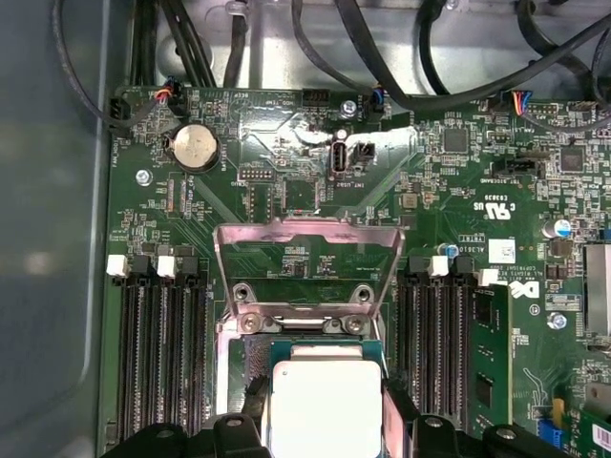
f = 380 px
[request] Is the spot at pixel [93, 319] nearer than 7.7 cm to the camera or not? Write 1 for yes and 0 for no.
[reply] 0
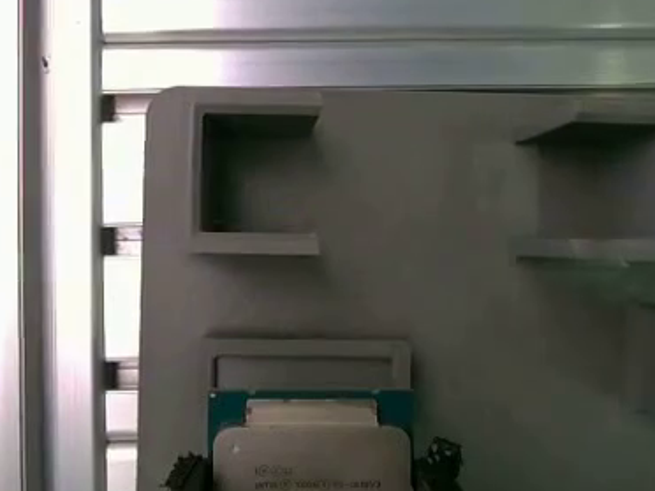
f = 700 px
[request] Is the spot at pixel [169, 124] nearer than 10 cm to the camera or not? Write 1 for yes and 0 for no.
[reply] 0
